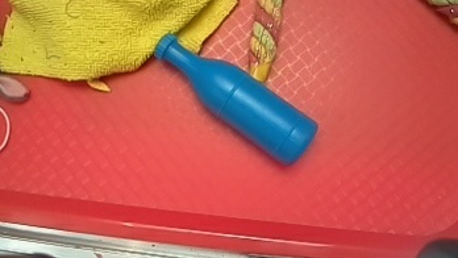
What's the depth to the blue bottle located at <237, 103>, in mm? 266 mm or so.
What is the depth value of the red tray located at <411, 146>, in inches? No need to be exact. It's roughly 11 in from the lens.
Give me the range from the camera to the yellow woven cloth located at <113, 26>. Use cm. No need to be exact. 27 cm, roughly.
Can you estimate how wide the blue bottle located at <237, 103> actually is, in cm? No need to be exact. 3 cm or so.
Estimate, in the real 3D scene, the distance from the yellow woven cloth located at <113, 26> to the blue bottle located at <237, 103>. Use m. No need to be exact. Just about 0.09 m.
